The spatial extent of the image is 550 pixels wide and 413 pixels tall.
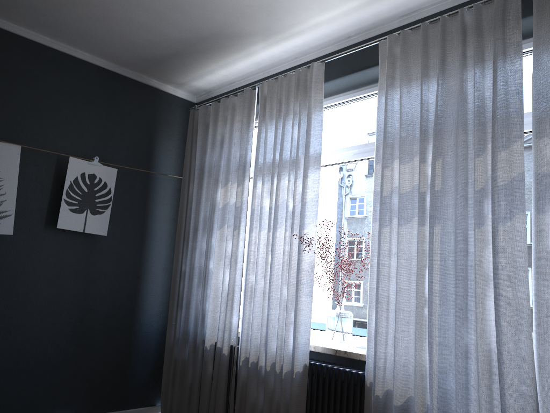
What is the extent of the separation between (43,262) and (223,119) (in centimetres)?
183

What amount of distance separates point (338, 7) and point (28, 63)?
7.80 feet

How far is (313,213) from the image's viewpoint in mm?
3191

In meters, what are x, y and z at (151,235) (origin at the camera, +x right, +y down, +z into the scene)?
(-1.12, 0.19, 4.32)

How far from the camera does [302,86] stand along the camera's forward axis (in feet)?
11.1

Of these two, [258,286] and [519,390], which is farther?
[258,286]

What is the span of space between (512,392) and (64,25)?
145 inches

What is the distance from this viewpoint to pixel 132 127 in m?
4.24

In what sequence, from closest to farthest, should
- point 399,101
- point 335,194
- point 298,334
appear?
point 399,101
point 298,334
point 335,194

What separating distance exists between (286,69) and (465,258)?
7.29 ft

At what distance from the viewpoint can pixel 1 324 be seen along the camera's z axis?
3423 mm

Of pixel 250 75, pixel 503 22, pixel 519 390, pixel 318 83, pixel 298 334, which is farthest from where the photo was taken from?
pixel 250 75

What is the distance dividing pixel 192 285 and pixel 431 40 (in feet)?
8.64

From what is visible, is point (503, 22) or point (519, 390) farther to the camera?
point (503, 22)

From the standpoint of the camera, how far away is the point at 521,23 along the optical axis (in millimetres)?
2400

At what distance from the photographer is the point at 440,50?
2645 millimetres

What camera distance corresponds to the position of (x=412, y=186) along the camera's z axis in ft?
8.76

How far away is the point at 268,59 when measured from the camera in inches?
151

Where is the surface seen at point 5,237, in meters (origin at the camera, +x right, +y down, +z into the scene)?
(-1.96, 0.17, 3.47)

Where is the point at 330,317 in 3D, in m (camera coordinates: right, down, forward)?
(0.36, 0.68, 3.13)

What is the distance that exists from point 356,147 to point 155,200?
1946mm

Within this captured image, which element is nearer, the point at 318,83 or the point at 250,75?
the point at 318,83

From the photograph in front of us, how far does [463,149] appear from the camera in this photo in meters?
2.45
